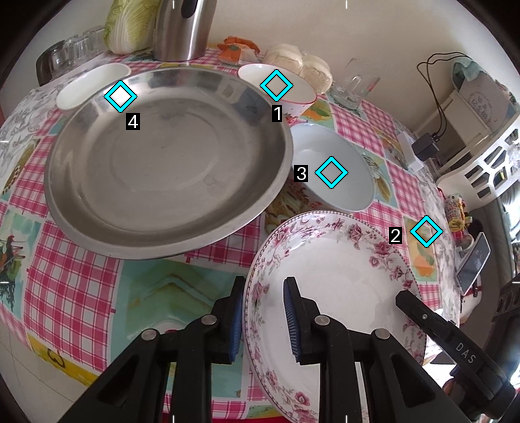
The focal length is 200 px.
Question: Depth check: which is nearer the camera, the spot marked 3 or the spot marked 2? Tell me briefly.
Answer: Going with the spot marked 3.

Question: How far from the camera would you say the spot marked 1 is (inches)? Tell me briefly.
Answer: About 10.1 inches from the camera.

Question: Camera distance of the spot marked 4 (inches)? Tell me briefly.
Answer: I'd say 5.9 inches.

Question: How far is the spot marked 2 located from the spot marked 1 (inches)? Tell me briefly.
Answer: That's roughly 15.3 inches.

